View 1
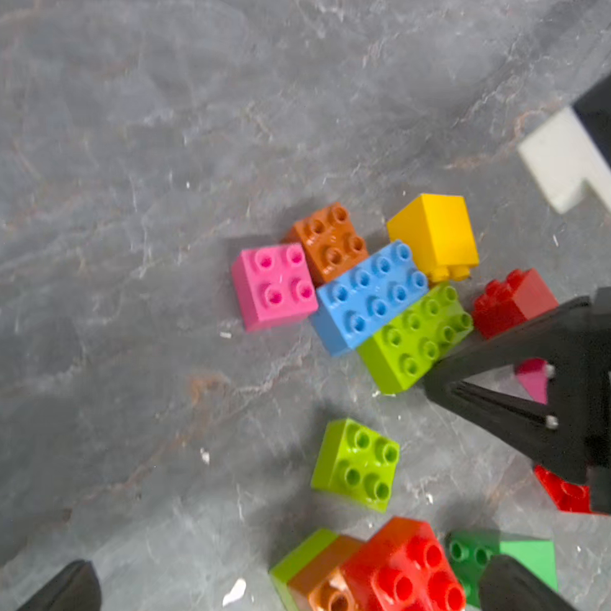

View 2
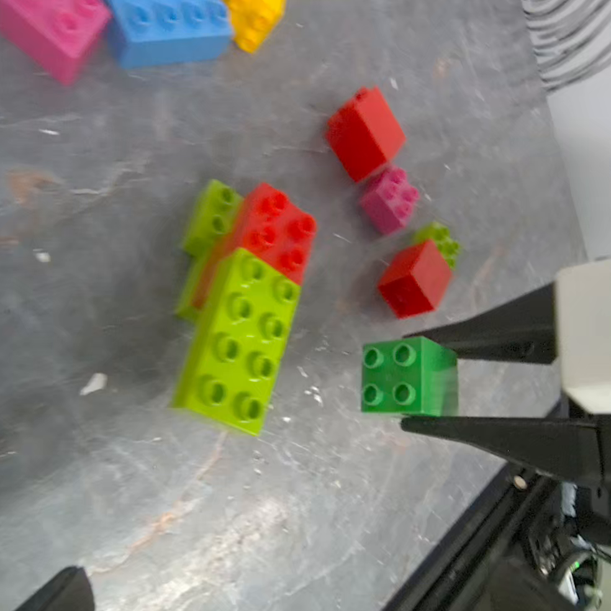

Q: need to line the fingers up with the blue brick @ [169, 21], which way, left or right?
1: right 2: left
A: 2
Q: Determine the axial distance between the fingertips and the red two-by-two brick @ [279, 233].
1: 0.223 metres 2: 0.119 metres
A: 2
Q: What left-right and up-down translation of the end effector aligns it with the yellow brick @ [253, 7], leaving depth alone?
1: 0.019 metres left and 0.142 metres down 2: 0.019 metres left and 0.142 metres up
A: 2
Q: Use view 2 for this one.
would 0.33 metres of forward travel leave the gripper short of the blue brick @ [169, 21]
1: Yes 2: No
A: 2
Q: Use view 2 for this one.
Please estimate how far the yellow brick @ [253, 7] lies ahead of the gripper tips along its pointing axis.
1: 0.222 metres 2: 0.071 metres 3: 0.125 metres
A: 1
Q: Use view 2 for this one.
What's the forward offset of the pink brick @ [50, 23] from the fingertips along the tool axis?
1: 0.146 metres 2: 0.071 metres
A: 1
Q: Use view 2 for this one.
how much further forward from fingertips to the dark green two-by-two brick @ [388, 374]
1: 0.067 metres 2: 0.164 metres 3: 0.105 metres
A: 3
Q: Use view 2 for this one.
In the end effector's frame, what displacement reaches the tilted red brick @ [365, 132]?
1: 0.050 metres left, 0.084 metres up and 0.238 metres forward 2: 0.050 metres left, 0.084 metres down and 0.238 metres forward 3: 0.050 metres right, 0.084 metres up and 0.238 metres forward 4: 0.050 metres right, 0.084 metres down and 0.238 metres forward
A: 3
